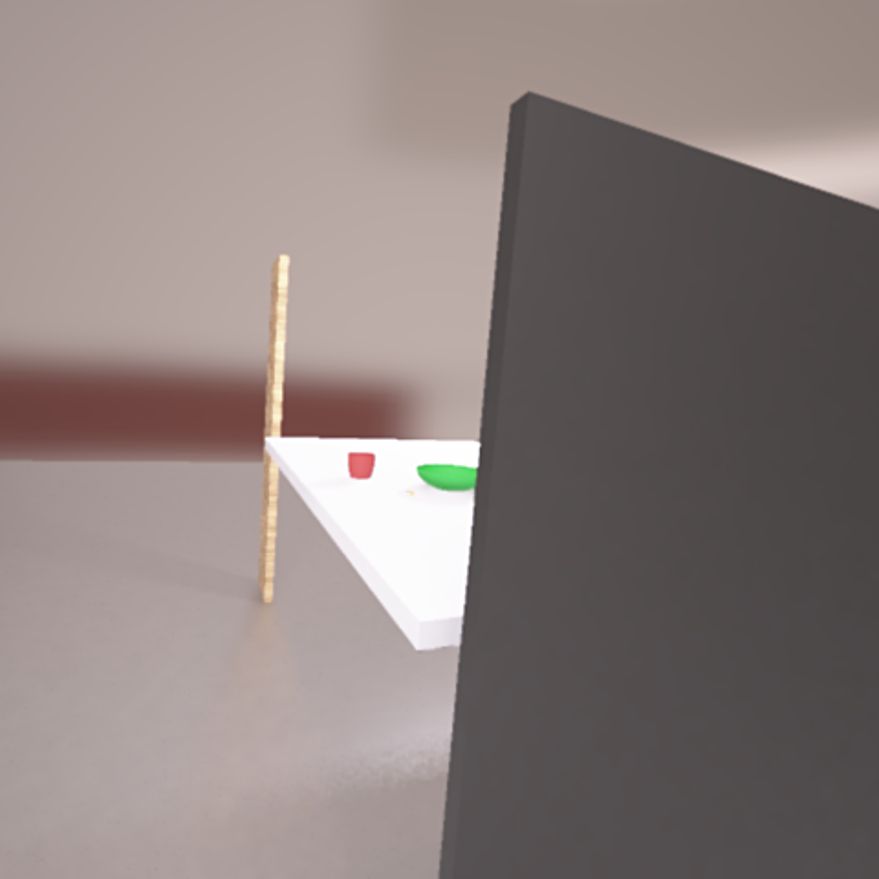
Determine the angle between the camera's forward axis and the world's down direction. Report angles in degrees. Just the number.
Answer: 83
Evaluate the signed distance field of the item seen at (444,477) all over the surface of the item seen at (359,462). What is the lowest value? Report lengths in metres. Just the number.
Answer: 0.076
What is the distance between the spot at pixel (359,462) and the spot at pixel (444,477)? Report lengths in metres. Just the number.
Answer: 0.162
